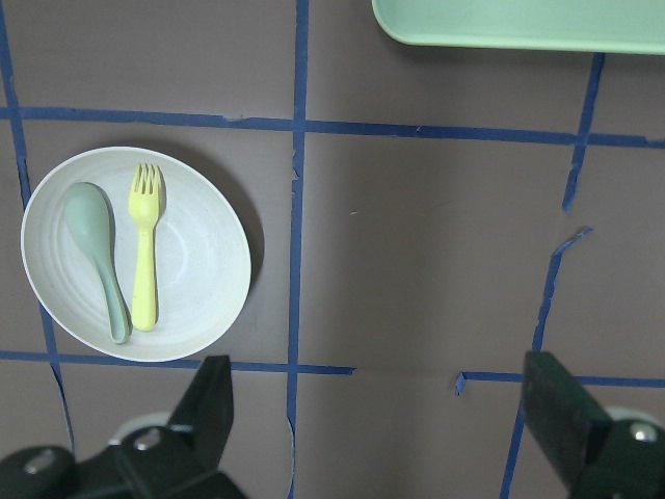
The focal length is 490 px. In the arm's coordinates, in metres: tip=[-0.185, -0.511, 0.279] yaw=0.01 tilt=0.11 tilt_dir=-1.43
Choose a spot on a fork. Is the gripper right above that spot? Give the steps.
Fork: pixel (147, 186)
Where the gripper would land: (355, 192)
Gap right in the picture ≈ -0.179 m
Gap up in the picture ≈ 0.011 m
Picture right, in the arm's axes = (cos(yaw), sin(yaw)) = (cos(0.01), sin(0.01)) = (1.000, 0.010)
Picture up, in the arm's axes = (-sin(yaw), cos(yaw)) = (-0.010, 1.000)
Move = gap right * picture right + gap up * picture up = -0.179 * (1.000, 0.010) + 0.011 * (-0.010, 1.000) = (-0.179, 0.009) m
New position = tip + move = (-0.185, -0.511) + (-0.179, 0.009) = (-0.364, -0.502) m
Distance to move = sqrt((-0.179)^2 + 0.009^2) = 0.179 m
Lined up (within 0.02 m)? 0.179 >= 0.02, so no
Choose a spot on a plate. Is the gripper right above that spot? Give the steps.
Plate: pixel (202, 250)
Where the gripper would land: (355, 192)
Gap right in the picture ≈ -0.142 m
Gap up in the picture ≈ -0.051 m
Picture right, in the arm's axes = (cos(yaw), sin(yaw)) = (cos(0.01), sin(0.01)) = (1.000, 0.010)
Picture up, in the arm's axes = (-sin(yaw), cos(yaw)) = (-0.010, 1.000)
Move = gap right * picture right + gap up * picture up = -0.142 * (1.000, 0.010) + (-0.051) * (-0.010, 1.000) = (-0.141, -0.052) m
New position = tip + move = (-0.185, -0.511) + (-0.141, -0.052) = (-0.326, -0.563) m
Distance to move = sqrt((-0.141)^2 + (-0.052)^2) = 0.150 m
Lined up (within 0.02 m)? 0.150 >= 0.02, so no
